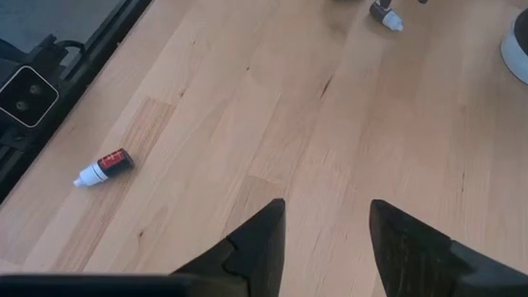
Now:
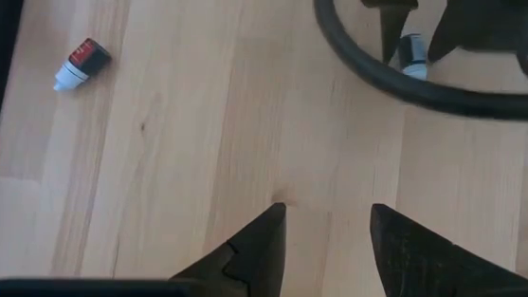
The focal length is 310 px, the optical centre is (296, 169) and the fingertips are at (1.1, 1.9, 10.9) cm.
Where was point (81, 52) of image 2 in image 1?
[110, 159]
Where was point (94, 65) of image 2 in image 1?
[116, 170]
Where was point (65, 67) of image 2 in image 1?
[92, 167]
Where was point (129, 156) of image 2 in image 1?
[119, 258]
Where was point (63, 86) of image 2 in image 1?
[83, 182]
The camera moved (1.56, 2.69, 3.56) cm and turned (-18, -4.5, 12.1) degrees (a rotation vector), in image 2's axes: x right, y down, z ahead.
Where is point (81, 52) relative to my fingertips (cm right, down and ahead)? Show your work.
In image 1: (110, 159)
Lens distortion: small
Without the rotation = (110, 159) rotated by (18, 4.5, -12.1) degrees = (127, 99)
Disparity in y = 99 − 52 = 47 px
Pixels from centre = 99 − 169 = -70 px
Depth = (focal length × move down − pixels from centre × move ahead) ÷ disparity = (310 × 2.69 − (-70) × 3.56) ÷ 47 = (833.9 − (-249.2)) ÷ 47 = 1083.1 ÷ 47 = 23.0 cm
Right of the camera ≈ -16.2 cm
Down from the camera ≈ -8.8 cm
Offset = (right, down, depth) − fingertips = (-16.2, -8.8, 23.0) − (1.1, 1.9, 10.9) = (-17.3, -10.7, 12.1) cm
Is that point where the fingertips would close? no
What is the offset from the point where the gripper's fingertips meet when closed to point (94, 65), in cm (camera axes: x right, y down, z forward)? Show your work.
In image 1: (116, 170)
Lens distortion: small
Without the rotation = (116, 170) rotated by (18, 4.5, -12.1) degrees = (136, 108)
Disparity in y = 108 − 65 = 43 px
Pixels from centre = 108 − 169 = -61 px
Depth = (focal length × move down − pixels from centre × move ahead) ÷ disparity = (310 × 2.69 − (-61) × 3.56) ÷ 43 = (833.9 − (-217.16)) ÷ 43 = 1051.06 ÷ 43 = 24.4 cm
Right of the camera ≈ -16.1 cm
Down from the camera ≈ -8.3 cm
Offset = (right, down, depth) − fingertips = (-16.1, -8.3, 24.4) − (1.1, 1.9, 10.9) = (-17.2, -10.2, 13.5) cm
Is that point where the fingertips would close? no
